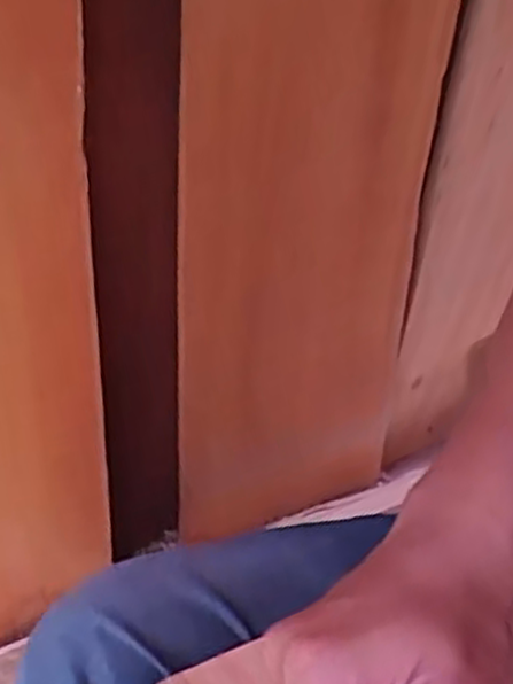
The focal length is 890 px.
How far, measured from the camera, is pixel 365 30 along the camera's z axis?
0.466 meters

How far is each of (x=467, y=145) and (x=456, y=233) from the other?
7.2 centimetres

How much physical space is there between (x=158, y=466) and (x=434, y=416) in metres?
0.258

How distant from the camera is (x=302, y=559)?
45.2 centimetres

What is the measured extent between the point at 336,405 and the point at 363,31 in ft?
0.926

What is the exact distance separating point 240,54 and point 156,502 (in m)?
0.327

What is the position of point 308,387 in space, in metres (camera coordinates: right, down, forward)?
(0.037, 0.032, 0.627)

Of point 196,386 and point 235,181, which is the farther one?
point 196,386

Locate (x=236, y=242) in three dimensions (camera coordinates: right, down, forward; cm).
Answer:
(-1.1, -5.9, 52.1)

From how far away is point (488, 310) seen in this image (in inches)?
27.33

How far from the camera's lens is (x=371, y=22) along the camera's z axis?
46.4 cm

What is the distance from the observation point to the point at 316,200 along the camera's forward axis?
20.72 inches

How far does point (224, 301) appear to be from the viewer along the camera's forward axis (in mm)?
547

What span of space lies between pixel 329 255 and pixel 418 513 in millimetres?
257

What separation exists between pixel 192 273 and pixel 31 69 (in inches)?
6.40

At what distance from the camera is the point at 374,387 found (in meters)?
0.663

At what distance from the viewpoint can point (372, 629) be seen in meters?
0.285

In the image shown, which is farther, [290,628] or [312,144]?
[312,144]

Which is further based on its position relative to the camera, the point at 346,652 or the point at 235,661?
the point at 235,661

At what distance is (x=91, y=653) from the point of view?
39.4cm

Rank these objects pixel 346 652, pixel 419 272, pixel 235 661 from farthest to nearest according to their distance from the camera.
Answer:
pixel 419 272 > pixel 235 661 > pixel 346 652

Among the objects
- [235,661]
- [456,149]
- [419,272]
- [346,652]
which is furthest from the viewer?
[419,272]

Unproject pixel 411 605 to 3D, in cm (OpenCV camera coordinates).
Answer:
(5.1, 8.6, 29.3)
